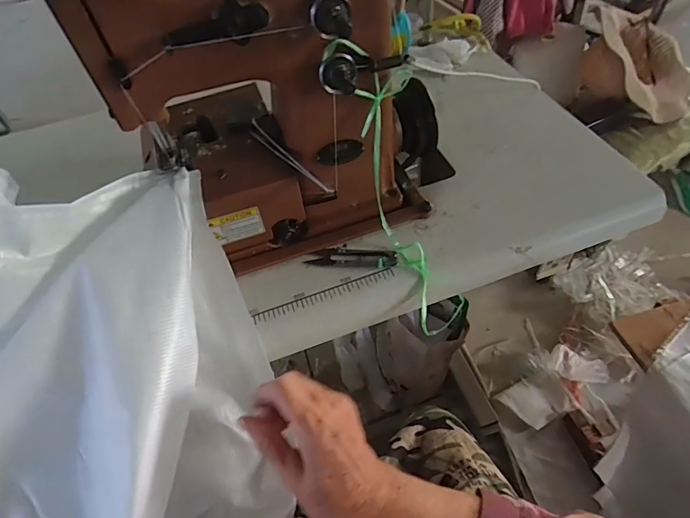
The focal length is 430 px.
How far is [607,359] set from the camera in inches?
42.34

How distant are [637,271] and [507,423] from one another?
649 millimetres

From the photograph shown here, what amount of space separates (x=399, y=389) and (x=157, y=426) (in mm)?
775

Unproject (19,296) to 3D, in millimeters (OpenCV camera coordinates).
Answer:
(-276, 32, 368)

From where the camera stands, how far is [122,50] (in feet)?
1.076

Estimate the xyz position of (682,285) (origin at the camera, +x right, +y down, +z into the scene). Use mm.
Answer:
(1006, 80, 1279)

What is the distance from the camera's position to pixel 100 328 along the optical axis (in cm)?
35.9

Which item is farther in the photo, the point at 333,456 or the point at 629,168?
the point at 629,168

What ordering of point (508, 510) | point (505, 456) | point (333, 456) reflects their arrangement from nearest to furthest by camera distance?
point (333, 456) < point (508, 510) < point (505, 456)

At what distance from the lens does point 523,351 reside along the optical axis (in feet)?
3.796

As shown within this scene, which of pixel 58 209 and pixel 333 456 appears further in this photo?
pixel 58 209

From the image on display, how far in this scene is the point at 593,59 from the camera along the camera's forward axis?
41.32 inches

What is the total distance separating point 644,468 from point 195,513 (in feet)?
2.022

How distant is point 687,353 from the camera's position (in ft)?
1.975

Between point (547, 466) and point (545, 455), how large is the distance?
2.3cm

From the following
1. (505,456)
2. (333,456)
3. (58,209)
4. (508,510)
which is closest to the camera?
(333,456)

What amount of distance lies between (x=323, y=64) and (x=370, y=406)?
0.904 metres

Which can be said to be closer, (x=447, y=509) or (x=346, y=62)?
(x=447, y=509)

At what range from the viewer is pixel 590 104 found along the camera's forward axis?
1.004 meters

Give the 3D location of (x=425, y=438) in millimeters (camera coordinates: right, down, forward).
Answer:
(114, 254, 612)

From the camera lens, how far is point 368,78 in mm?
403

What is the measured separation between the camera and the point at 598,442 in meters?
0.953

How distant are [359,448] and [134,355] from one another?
7.57 inches
